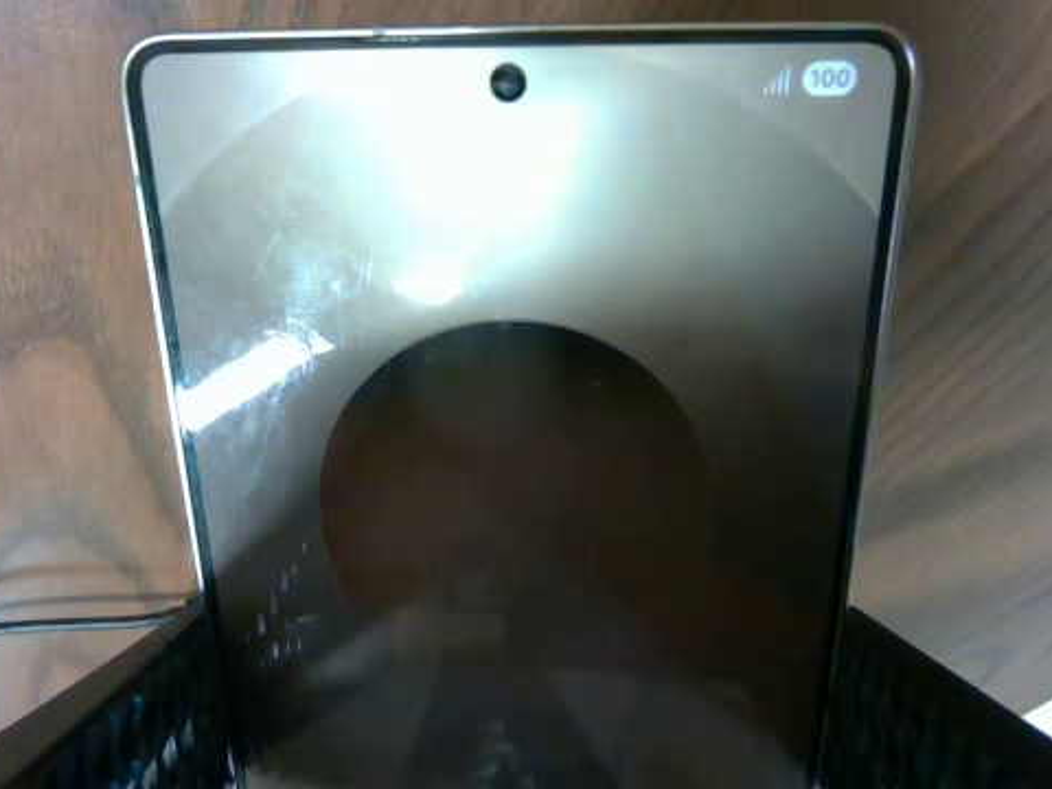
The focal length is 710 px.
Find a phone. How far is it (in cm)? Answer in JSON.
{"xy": [522, 239], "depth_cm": 7.7}
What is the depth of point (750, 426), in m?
0.081
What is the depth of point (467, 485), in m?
0.084
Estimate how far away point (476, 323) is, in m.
0.080
